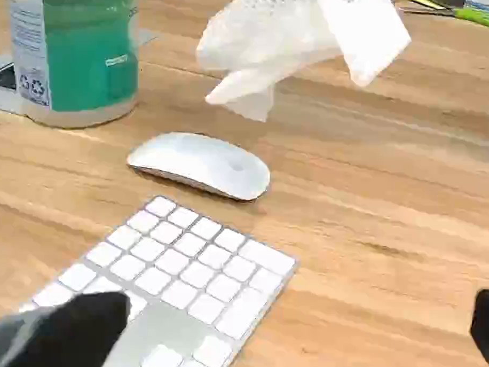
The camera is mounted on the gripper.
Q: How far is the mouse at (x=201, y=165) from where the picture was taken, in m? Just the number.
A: 0.393
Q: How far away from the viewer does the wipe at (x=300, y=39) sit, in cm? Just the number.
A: 28.9
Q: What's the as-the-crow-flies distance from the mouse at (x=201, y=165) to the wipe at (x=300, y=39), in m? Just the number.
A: 0.147
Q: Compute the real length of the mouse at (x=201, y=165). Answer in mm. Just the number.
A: 108
